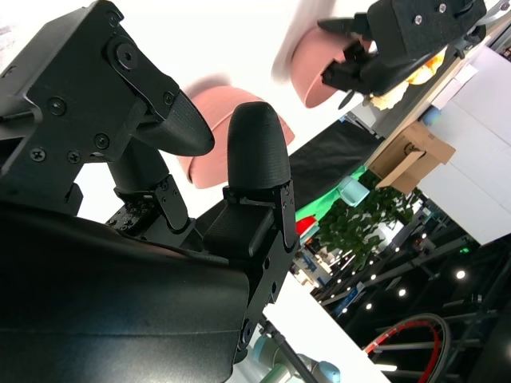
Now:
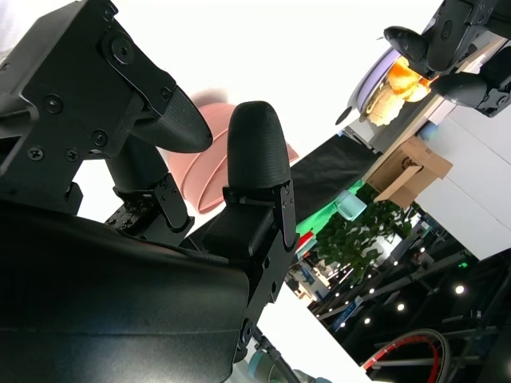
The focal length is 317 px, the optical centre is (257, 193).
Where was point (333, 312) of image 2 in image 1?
[335, 298]
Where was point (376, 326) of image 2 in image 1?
[377, 311]
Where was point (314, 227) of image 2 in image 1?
[317, 213]
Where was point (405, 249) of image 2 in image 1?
[406, 235]
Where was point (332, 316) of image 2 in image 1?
[334, 302]
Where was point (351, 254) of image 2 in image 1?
[353, 241]
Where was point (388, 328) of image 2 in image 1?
[389, 313]
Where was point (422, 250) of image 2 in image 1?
[424, 236]
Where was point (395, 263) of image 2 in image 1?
[397, 249]
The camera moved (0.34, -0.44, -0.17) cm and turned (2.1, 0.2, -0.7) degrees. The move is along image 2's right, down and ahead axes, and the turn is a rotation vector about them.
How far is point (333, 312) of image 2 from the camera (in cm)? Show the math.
Match in image 1: (335, 298)
Lens distortion: small
Corrected for the turn = (335, 298) rotated by (-2.1, -0.2, 0.7) degrees = (333, 312)
Disparity in x = 333 − 333 = 0 px, too small to triangulate
Estimated depth ≈ 519.7 cm
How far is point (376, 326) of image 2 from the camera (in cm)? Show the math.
Match in image 1: (377, 311)
Lens distortion: small
Corrected for the turn = (377, 311) rotated by (-2.1, -0.2, 0.7) degrees = (376, 326)
Disparity in x = 376 − 376 = 0 px, too small to triangulate
Estimated depth ≈ 491.1 cm
